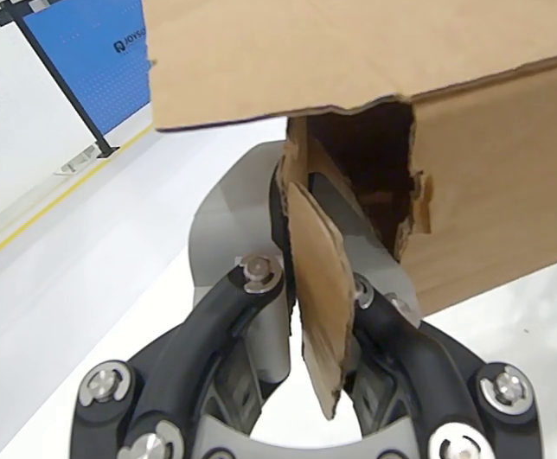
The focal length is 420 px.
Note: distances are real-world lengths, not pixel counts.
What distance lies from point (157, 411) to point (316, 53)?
75mm

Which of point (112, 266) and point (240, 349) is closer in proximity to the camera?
point (240, 349)

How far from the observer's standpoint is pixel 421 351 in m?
0.078

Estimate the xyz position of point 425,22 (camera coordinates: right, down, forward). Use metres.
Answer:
(0.035, -0.049, 0.092)

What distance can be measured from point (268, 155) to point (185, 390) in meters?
0.067

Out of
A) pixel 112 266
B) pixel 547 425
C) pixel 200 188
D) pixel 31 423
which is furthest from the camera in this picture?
pixel 200 188

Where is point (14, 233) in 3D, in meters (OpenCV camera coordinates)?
(-1.589, 0.026, 2.556)

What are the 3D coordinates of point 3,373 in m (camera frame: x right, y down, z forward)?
(-1.021, 0.535, 1.622)

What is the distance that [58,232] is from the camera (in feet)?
7.763

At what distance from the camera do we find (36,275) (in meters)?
2.091

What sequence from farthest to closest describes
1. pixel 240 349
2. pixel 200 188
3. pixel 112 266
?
pixel 200 188 > pixel 112 266 > pixel 240 349

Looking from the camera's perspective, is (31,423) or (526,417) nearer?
(526,417)

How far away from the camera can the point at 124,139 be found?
3034 millimetres

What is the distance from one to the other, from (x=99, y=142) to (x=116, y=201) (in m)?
0.742

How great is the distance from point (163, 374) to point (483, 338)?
1.151 feet

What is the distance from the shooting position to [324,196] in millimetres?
110

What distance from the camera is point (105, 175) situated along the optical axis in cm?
275.3

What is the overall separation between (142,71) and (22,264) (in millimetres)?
1643

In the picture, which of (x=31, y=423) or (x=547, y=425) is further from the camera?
(x=31, y=423)

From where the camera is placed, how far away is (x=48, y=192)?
109.62 inches

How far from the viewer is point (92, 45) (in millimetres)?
2777

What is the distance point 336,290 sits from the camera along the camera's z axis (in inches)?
3.38

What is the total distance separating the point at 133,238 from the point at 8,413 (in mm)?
833
